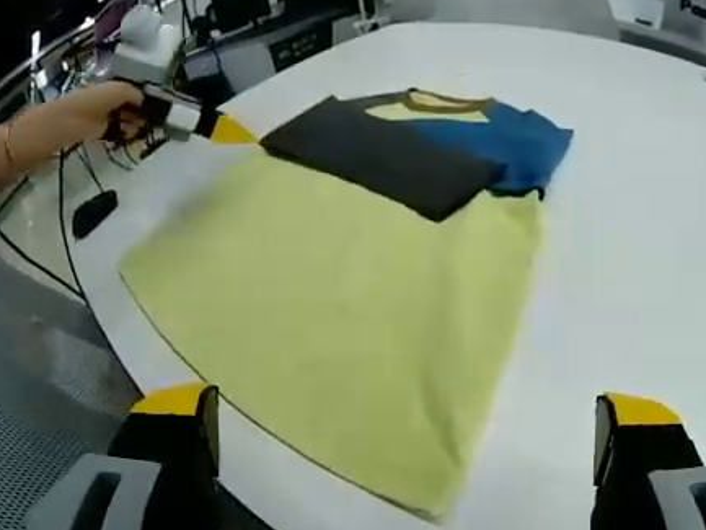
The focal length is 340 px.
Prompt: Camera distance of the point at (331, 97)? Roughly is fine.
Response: 19 inches.

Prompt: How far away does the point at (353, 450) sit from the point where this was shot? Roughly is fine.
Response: 6 inches.

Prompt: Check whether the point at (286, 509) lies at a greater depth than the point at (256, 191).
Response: No.

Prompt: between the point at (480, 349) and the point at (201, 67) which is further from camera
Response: The point at (201, 67).

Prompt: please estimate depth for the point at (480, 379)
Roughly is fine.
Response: 7 inches.

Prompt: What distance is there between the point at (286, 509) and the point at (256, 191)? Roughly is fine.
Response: 12 inches.

